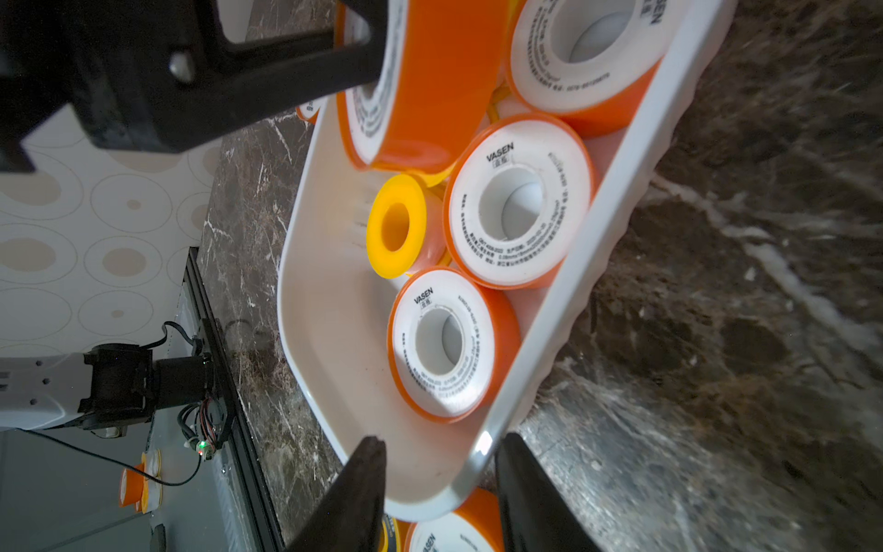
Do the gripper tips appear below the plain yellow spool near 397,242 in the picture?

Yes.

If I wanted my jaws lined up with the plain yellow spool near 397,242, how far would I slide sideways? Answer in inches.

Left 1 inch.

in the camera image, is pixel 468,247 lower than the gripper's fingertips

No.

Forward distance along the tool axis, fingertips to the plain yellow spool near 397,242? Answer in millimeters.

118 millimeters.

